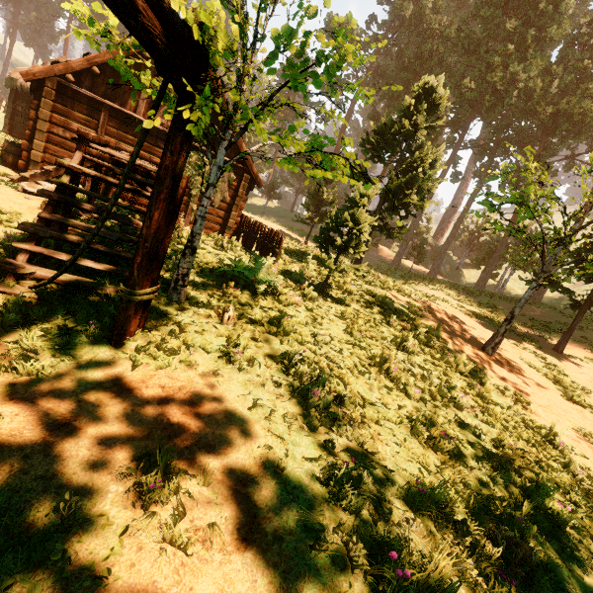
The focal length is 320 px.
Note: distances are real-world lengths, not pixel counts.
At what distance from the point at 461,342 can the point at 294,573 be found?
10.7m

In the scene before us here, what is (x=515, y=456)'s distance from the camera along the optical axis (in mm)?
5444

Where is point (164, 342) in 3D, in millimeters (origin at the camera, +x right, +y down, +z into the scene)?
(-1769, 620, 4199)

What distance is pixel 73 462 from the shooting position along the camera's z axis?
2.36 meters

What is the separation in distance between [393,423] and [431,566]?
2.18 meters

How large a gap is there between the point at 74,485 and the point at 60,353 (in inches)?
71.5

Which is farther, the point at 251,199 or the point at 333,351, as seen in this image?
the point at 251,199

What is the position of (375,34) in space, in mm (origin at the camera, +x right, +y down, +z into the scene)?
(9897, -33059, 40732)

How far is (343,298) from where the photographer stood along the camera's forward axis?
10.2 m

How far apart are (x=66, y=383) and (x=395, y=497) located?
347cm

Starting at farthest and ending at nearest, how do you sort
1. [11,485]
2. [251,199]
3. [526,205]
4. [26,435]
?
[251,199]
[526,205]
[26,435]
[11,485]

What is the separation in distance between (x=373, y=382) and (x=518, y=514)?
2527 mm

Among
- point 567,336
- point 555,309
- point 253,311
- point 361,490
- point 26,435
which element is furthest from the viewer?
point 555,309

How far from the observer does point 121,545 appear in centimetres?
196

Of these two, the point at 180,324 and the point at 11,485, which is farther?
the point at 180,324

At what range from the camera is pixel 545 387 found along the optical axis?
1071cm

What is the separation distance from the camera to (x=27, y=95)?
863 inches

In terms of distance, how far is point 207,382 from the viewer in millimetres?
3768

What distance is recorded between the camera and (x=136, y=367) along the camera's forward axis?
3.62m

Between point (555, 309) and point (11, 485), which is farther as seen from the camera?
point (555, 309)

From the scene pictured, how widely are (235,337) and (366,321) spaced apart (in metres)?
5.51

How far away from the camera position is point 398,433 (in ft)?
14.4

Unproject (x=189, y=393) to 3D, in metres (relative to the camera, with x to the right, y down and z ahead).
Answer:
(-1.20, 1.10, 3.51)
